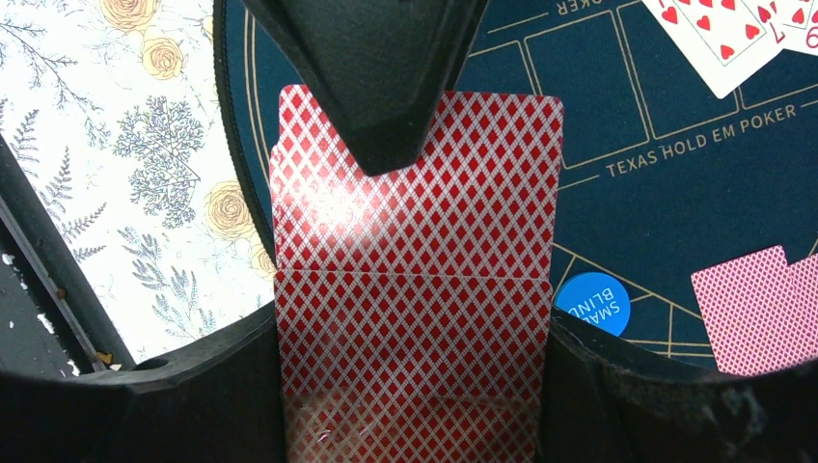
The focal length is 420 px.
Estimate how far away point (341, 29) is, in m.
0.070
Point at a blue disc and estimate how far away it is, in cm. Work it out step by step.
Position in the image: (591, 296)
Edges: (565, 282), (630, 314)
Span in pixels = √((630 - 565)² + (314 - 282)²) = 72 px
Actual span ≈ 4.9 cm
Distance from the camera = focal length · actual span / span in pixels = 420 · 4.9 / 72 = 28.6 cm
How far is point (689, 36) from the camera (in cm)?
26.9
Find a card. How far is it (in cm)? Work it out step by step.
Position in the image: (452, 216)
Edges: (271, 176), (557, 187)
Span in pixels = √((557 - 271)² + (187 - 176)²) = 286 px
Actual span ≈ 6.3 cm
Distance from the camera = focal length · actual span / span in pixels = 420 · 6.3 / 286 = 9.3 cm
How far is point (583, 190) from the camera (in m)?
0.274
